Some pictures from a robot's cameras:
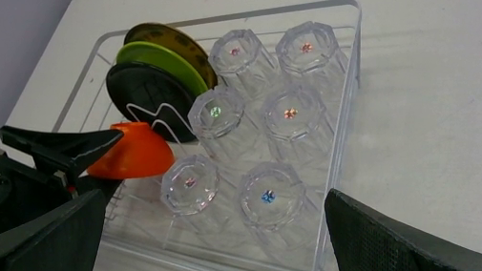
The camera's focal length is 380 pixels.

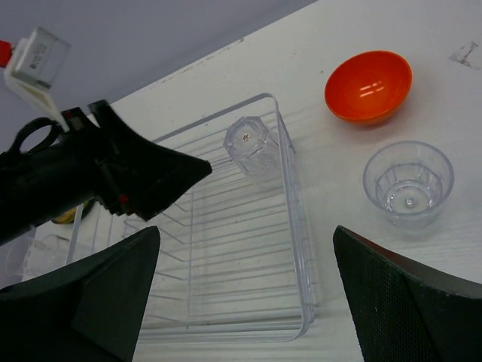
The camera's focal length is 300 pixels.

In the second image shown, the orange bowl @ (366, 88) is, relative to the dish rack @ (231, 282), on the right.
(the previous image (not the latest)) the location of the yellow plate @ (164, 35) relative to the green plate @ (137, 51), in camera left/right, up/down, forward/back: 3 centimeters right, 2 centimeters up and 0 centimeters back
